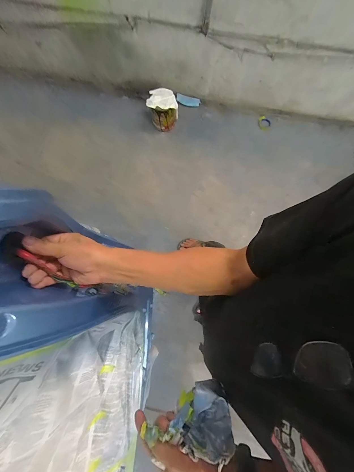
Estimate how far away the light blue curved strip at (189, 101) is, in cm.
139.2
